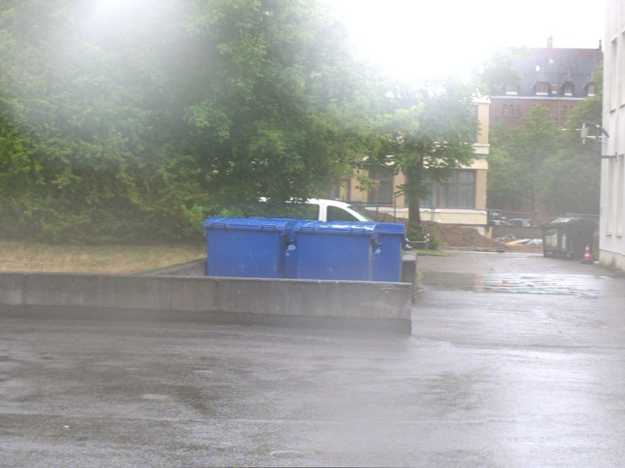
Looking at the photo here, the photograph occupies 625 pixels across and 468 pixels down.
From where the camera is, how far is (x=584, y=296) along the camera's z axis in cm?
2699

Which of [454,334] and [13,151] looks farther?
[13,151]

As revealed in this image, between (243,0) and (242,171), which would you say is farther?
(242,171)

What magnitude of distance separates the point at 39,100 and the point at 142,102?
71.6 inches

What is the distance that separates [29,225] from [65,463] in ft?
56.1

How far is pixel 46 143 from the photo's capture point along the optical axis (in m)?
23.5

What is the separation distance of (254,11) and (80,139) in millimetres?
3743

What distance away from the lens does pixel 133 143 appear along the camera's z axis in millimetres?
22683

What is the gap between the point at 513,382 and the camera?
12012 mm

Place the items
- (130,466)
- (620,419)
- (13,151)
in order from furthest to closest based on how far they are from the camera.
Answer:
(13,151)
(620,419)
(130,466)

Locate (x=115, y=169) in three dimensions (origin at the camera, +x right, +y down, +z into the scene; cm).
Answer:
(-342, -112, 2321)

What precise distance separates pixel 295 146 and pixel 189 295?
9.65 metres

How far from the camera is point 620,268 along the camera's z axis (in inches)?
1517

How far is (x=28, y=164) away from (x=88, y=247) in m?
1.76

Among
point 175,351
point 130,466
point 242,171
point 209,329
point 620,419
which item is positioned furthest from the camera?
point 242,171

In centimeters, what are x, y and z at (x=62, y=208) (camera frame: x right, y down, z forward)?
(-446, -46, 2384)

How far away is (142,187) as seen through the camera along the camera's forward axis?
23.9m

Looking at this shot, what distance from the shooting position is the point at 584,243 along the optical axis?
45297 millimetres

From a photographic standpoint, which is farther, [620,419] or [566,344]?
[566,344]

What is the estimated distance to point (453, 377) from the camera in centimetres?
1247

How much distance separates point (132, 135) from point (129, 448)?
573 inches

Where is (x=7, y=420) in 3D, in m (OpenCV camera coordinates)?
(-2.12, 1.29, 9.29)

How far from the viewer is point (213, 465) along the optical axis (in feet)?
27.0
